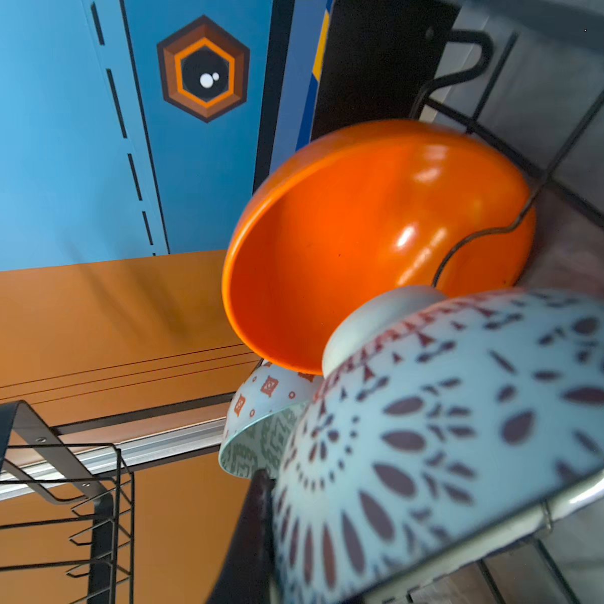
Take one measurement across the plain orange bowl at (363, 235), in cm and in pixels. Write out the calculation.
Actual size ≈ 10.0 cm
Edges: (223, 301), (515, 166)
Apparent size = sqrt((515 - 223)^2 + (301 - 166)^2) = 322 px
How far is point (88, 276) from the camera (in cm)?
27.5
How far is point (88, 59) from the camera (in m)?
0.16
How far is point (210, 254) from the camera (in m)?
0.29
